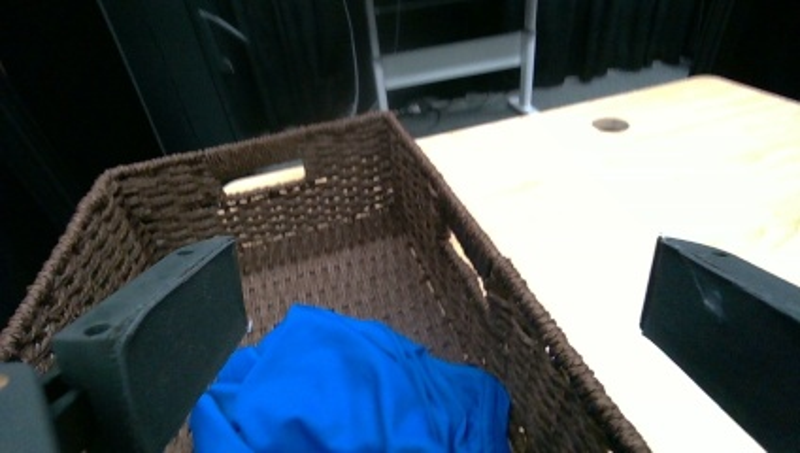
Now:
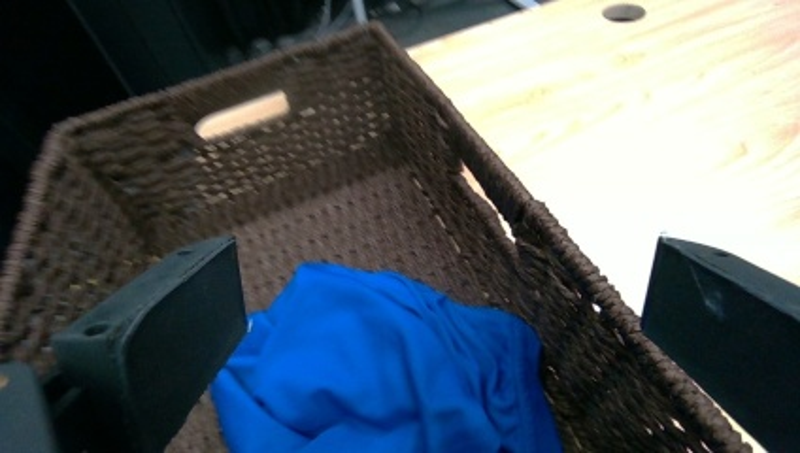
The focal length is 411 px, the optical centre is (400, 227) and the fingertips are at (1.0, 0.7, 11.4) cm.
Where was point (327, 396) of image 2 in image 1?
[300, 426]
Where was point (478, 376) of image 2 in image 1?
[447, 425]
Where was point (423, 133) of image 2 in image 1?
[419, 204]
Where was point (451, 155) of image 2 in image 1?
[440, 222]
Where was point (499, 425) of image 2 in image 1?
out of view
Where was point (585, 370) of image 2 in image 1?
[544, 420]
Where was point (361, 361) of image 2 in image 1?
[336, 396]
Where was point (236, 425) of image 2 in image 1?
[210, 448]
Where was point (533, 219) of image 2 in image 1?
[498, 272]
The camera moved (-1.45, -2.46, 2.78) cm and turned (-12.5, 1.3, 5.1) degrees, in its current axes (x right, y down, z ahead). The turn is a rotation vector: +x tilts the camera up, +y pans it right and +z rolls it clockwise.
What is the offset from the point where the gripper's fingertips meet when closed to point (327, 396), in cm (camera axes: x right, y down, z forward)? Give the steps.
In image 1: (300, 426)
Lens distortion: small
Without the rotation = (300, 426) rotated by (12.5, -1.3, -5.1) degrees = (311, 333)
Disparity in y = 333 - 396 = -63 px
Pixels from centre = 333 - 227 = 106 px
Depth = (focal length * move down - pixels from centre * move ahead) / disparity = (411 * (-2.46) - 106 * 2.78) / (-63) = (-1011.06 - 294.68) / (-63) = -1305.74 / (-63) = 20.7 cm
Right of the camera = (x - centre x) * depth / focal length = (327 - 400) * 20.7 / 411 = -3.7 cm
Down from the camera = (y - centre y) * depth / focal length = (396 - 227) * 20.7 / 411 = 8.5 cm
From the fingertips = (right, down, depth) - fingertips = (-3.7, 8.5, 20.7) - (1.0, 0.7, 11.4) = (-4.7, 7.8, 9.3) cm
Would the fingertips close on that exact spot? no
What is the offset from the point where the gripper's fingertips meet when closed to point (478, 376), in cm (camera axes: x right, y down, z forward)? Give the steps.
In image 1: (447, 425)
Lens distortion: small
Without the rotation = (447, 425) rotated by (12.5, -1.3, -5.1) degrees = (447, 319)
Disparity in y = 319 - 376 = -57 px
Pixels from centre = 319 - 227 = 92 px
Depth = (focal length * move down - pixels from centre * move ahead) / disparity = (411 * (-2.46) - 92 * 2.78) / (-57) = (-1011.06 - 255.76) / (-57) = -1266.82 / (-57) = 22.2 cm
Right of the camera = (x - centre x) * depth / focal length = (478 - 400) * 22.2 / 411 = 4.2 cm
Down from the camera = (y - centre y) * depth / focal length = (376 - 227) * 22.2 / 411 = 8.0 cm
From the fingertips = (right, down, depth) - fingertips = (4.2, 8.0, 22.2) - (1.0, 0.7, 11.4) = (3.2, 7.3, 10.8) cm
Would the fingertips close on that exact spot? no
